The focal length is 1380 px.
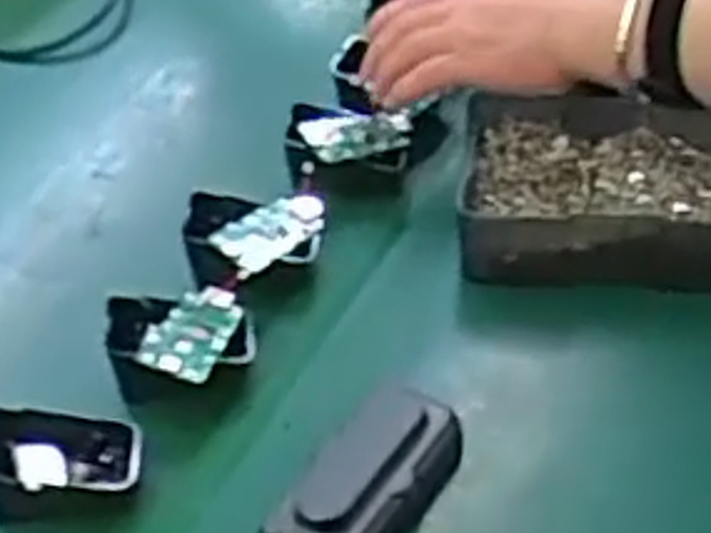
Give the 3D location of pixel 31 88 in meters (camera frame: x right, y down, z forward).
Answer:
(-0.218, -0.120, 0.981)

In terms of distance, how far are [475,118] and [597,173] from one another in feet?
0.25

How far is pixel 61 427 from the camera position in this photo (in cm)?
65.5

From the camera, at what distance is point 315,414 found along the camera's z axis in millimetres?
659

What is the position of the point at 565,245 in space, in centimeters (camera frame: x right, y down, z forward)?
(10.8, -1.1, 71.1)

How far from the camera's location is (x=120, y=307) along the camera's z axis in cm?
70.2

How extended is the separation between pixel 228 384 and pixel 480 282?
0.15 meters

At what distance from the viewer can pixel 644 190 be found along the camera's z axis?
2.437 ft

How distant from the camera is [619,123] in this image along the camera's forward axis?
0.79 metres

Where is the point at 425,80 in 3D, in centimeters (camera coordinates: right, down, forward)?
(3.9, -10.2, 76.9)

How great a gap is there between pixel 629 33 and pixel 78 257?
1.138 ft

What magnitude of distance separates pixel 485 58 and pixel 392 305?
145mm

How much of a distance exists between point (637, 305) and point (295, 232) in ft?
0.61

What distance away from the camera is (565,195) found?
2.541ft

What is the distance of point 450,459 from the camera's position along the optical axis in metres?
0.63

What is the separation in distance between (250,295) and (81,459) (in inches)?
5.02

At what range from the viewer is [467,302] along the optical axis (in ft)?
2.39

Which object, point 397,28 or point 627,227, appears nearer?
point 627,227

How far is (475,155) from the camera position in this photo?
0.79 metres
